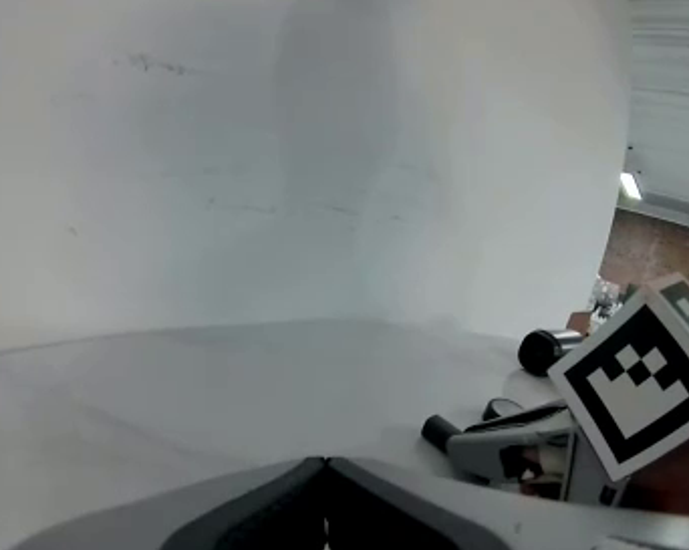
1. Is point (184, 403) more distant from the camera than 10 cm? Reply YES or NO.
YES
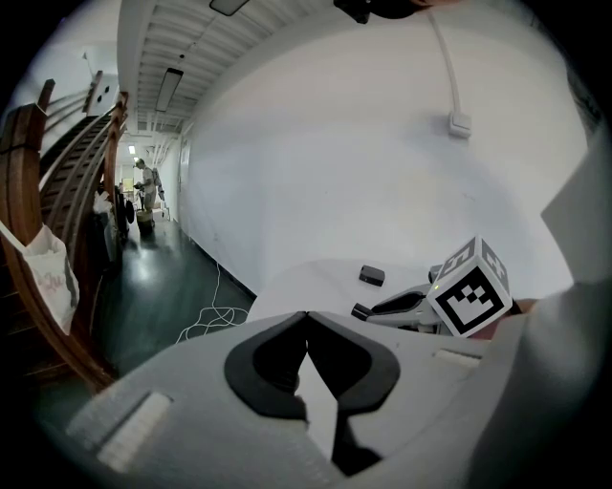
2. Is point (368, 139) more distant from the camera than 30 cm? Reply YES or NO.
YES
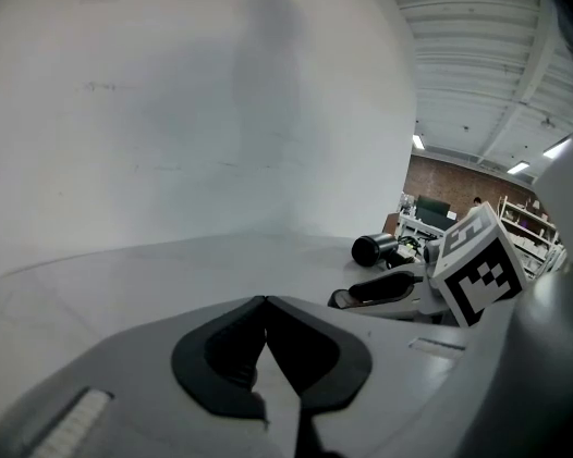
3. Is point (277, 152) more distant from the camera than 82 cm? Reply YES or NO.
NO
